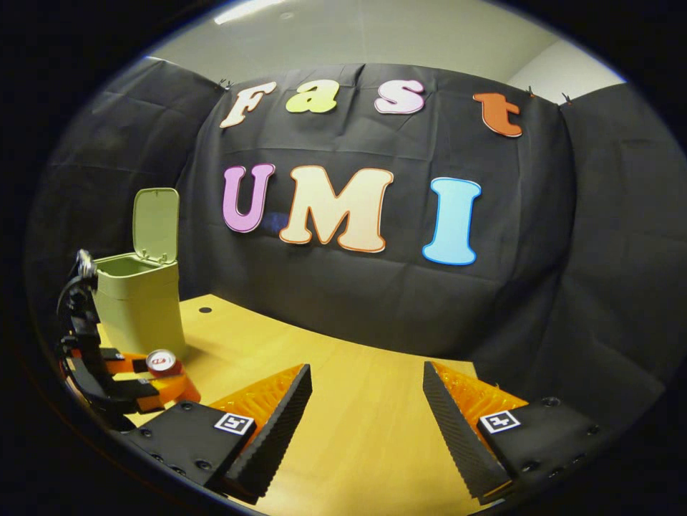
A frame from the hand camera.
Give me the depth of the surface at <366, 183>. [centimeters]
Its depth is about 73.5 centimeters.
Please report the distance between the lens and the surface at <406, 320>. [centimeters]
Approximately 71.7 centimeters.
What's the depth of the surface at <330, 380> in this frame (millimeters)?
Around 524 millimeters.
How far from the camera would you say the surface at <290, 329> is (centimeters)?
Roughly 80.9 centimeters.
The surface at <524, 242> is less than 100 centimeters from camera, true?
Yes.
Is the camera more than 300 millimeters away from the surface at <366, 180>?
Yes.
